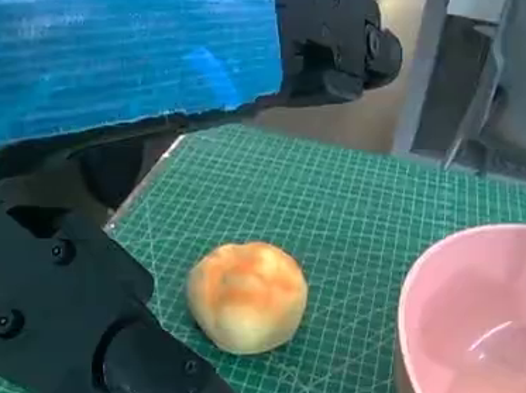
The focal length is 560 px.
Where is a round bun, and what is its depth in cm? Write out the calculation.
Location: (248, 286)
Opposite edges: (188, 298), (306, 298)
Size in pixels = 306 - 188 = 118 px
Actual size ~ 7.5 cm
Distance = focal length * actual size / size in pixels = 560 * 7.5 / 118 = 35.6 cm
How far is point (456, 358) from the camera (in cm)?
34.4
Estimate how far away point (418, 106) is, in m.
1.601
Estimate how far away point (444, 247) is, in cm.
31.9
